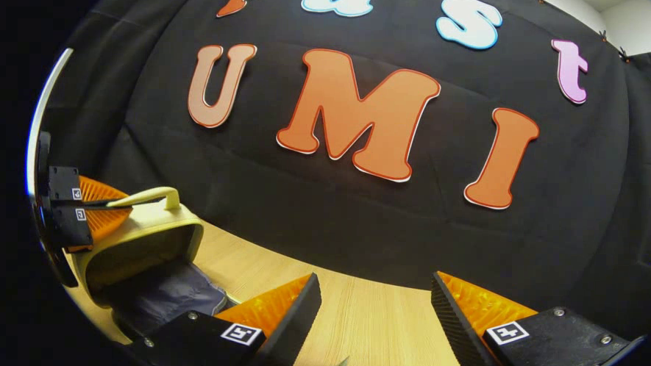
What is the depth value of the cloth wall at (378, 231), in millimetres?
Approximately 611 millimetres.
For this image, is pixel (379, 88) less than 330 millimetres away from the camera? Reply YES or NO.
NO.
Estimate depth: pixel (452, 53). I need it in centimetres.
Approximately 45.0 centimetres.
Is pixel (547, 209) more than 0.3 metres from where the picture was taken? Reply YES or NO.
YES.
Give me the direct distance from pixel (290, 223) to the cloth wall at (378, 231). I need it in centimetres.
Approximately 25.4 centimetres.
